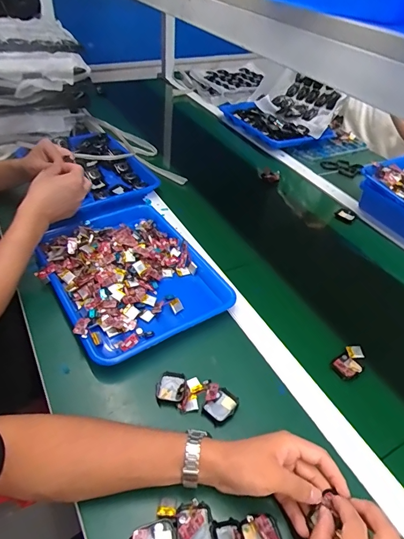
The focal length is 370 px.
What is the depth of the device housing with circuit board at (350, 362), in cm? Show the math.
Endpoints: (361, 348), (336, 374)
Actual span ≈ 5.4 cm
Apparent span = sqrt((361 - 336)^2 + (374 - 348)^2) = 36 px
Depth = focal length * actual span / apparent span = 370 * 5.4 / 36 = 55.5 cm
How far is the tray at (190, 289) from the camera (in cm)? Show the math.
Endpoints: (84, 351), (227, 283)
Actual span ≈ 28.3 cm
Apparent span = sqrt((227 - 84)^2 + (351 - 283)^2) = 158 px
Depth = focal length * actual span / apparent span = 370 * 28.3 / 158 = 66.3 cm
